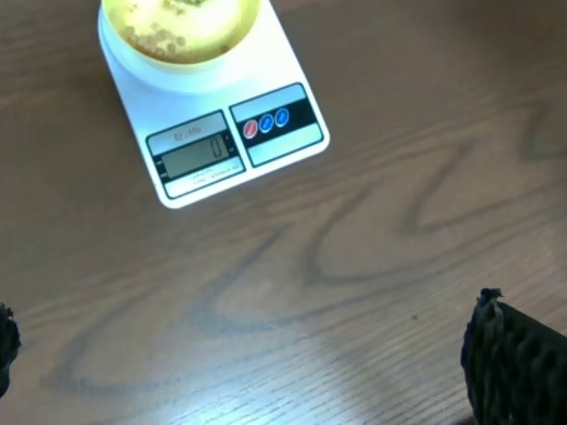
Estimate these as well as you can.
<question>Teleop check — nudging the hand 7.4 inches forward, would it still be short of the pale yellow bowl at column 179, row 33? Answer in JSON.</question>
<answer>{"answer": true}</answer>
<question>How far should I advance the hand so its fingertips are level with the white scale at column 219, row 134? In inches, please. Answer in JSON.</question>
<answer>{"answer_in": 12}</answer>
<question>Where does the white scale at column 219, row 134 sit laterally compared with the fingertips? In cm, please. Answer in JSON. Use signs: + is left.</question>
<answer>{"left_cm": 2}</answer>
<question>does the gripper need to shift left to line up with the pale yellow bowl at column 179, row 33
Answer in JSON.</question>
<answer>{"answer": true}</answer>
